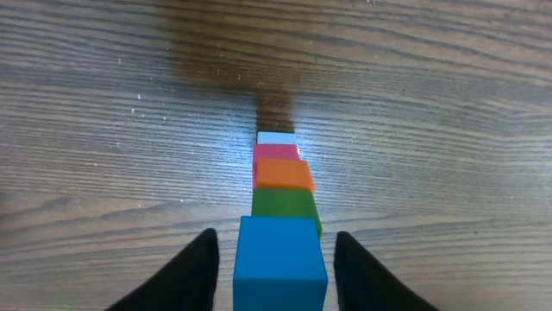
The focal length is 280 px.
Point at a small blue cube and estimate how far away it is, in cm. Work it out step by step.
Pixel: (280, 276)
Edge pixels: (235, 263), (323, 263)
Apparent size = 323 - 235 = 88 px
Real size ~ 2.5 cm
Depth = focal length * real size / apparent size = 280 * 2.5 / 88 = 8.0 cm
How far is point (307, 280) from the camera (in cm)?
7.5
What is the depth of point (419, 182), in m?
0.217
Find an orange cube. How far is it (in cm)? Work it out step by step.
Pixel: (282, 173)
Edge pixels: (257, 172), (311, 177)
Apparent size = sqrt((311 - 257)**2 + (177 - 172)**2) = 54 px
Real size ~ 2.4 cm
Depth = focal length * real size / apparent size = 280 * 2.4 / 54 = 12.4 cm
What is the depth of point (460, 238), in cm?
24.3
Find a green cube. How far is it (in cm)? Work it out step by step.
Pixel: (277, 202)
Edge pixels: (254, 194), (317, 214)
Apparent size = sqrt((317 - 254)**2 + (214 - 194)**2) = 66 px
Real size ~ 2.7 cm
Depth = focal length * real size / apparent size = 280 * 2.7 / 66 = 11.5 cm
